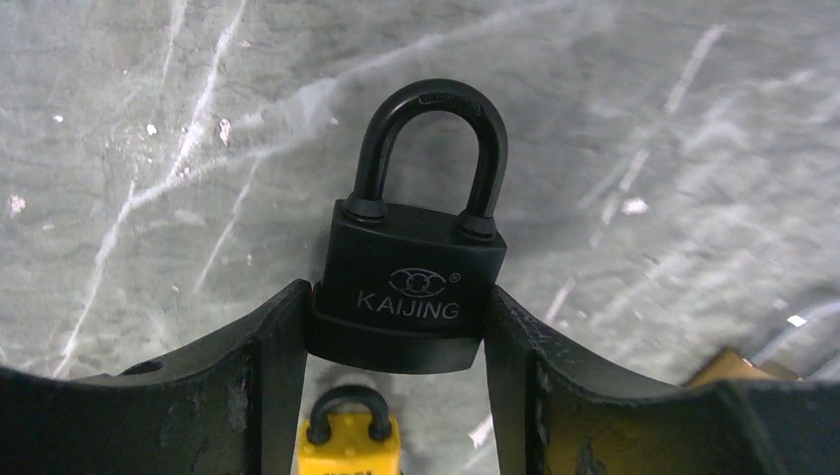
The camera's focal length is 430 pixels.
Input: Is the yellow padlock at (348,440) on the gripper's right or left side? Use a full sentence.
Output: Relative to the end effector, the yellow padlock at (348,440) falls on the left.
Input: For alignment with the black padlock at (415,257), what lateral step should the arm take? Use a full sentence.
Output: Compared with the fingertips, the black padlock at (415,257) sits off to the side by 5 mm right.
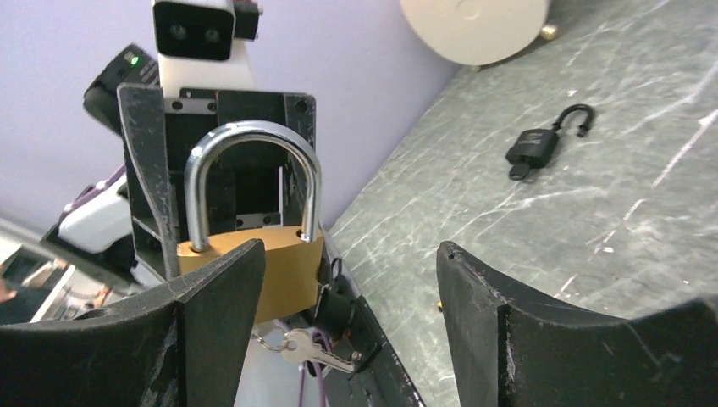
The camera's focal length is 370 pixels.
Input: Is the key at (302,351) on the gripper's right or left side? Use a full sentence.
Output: Relative to the end effector, the key at (302,351) falls on the left.
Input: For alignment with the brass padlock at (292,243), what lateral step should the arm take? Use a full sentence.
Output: Compared with the fingertips, the brass padlock at (292,243) sits off to the side by 29 mm left.
